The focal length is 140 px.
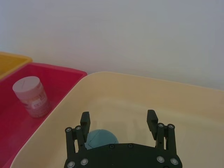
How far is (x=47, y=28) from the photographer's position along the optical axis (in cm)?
35.3

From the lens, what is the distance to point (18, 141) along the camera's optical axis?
10.03 inches

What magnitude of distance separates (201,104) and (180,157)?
92 millimetres

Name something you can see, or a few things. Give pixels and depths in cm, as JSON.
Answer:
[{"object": "cream plastic tub", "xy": [122, 88], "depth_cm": 26.7}]

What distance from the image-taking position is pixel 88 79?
10.51 inches

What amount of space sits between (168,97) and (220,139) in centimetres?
10.5

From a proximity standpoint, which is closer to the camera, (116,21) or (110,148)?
(110,148)

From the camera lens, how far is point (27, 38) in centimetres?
39.8

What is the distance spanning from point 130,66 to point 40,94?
0.200 metres

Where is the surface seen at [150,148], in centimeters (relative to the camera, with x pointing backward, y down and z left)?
(-10.9, 5.1, -3.2)

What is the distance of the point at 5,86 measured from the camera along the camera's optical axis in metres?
0.300

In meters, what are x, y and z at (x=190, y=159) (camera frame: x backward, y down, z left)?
(-0.207, 0.115, -0.121)

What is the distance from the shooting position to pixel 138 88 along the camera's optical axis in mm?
256

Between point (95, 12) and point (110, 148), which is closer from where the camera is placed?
point (110, 148)

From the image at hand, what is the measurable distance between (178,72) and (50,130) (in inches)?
10.28

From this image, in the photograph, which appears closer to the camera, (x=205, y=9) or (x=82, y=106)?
(x=205, y=9)

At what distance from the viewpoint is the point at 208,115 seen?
23.4 centimetres

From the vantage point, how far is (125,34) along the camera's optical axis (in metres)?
0.280
